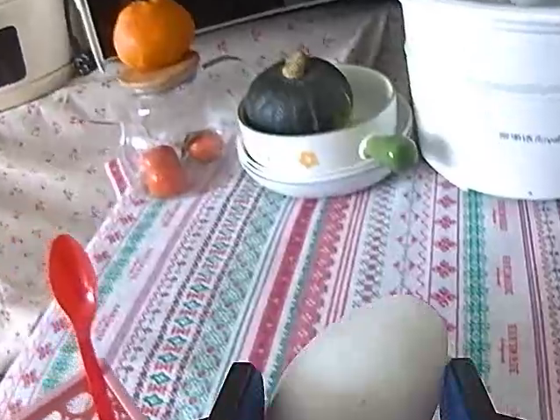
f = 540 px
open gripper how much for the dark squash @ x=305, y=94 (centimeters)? The dark squash @ x=305, y=94: about 9.5 cm.
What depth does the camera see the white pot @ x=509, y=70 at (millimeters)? Depth: 373 mm.
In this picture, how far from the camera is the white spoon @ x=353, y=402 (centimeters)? Approximately 11.2 cm.
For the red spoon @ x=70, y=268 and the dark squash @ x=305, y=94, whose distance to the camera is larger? It would be the dark squash.
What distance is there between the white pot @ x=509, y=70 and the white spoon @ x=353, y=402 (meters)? I'd say 0.326 m.
